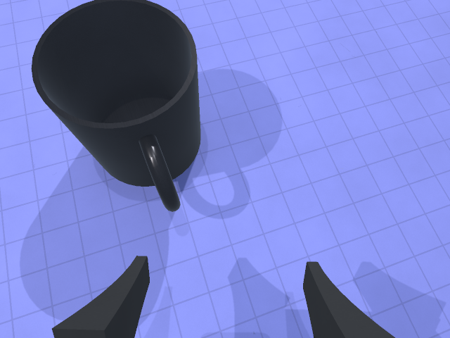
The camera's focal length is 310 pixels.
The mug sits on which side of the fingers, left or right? Left
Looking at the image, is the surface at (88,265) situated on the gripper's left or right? Left
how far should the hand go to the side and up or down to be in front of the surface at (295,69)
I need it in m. 0.062 m right, 0.076 m up
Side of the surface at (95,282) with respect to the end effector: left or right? Left
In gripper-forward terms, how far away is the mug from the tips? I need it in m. Roughly 0.140 m
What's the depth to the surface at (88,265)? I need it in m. Roughly 0.224 m
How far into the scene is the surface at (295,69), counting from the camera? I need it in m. Roughly 0.294 m
